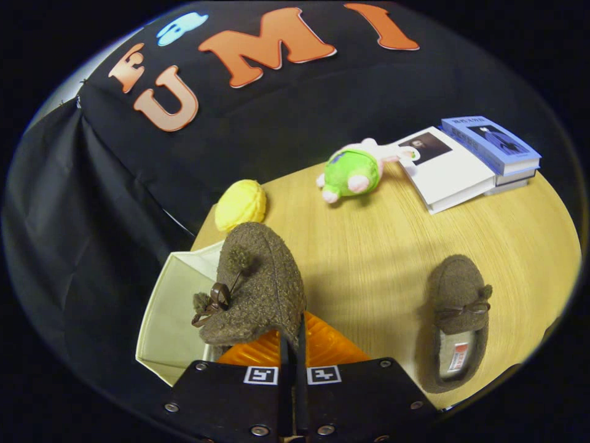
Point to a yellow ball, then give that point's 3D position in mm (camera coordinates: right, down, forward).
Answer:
[241,205], at (-138, -49, 503)

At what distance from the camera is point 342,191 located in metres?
0.417

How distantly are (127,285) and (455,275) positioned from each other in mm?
1074

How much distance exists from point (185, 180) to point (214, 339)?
2.976 feet

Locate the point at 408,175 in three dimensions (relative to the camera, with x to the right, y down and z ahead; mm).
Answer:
(247, -119, 381)

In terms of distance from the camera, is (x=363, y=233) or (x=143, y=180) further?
(x=143, y=180)

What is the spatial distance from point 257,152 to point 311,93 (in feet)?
1.035

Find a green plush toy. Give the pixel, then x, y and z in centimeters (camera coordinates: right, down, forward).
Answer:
(353, 172), at (11.0, -10.6, 36.0)

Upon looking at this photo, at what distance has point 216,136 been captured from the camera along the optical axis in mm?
652

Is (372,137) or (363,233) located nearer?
(363,233)

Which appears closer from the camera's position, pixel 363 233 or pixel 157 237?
pixel 363 233

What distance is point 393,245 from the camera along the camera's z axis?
319mm

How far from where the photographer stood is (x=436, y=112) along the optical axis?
447 millimetres

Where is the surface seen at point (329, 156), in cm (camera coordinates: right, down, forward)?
(12.0, -26.3, 67.1)

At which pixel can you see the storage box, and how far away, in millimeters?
[171, 326], 272 millimeters

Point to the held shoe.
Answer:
[257, 285]

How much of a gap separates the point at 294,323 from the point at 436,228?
0.319 m

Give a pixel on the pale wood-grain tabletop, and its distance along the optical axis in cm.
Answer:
(387, 246), 32.4 cm

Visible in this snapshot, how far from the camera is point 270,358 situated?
7.6 centimetres

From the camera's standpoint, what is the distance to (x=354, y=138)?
60.1cm

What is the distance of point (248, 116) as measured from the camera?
0.584 m

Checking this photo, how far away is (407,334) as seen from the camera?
20.2cm
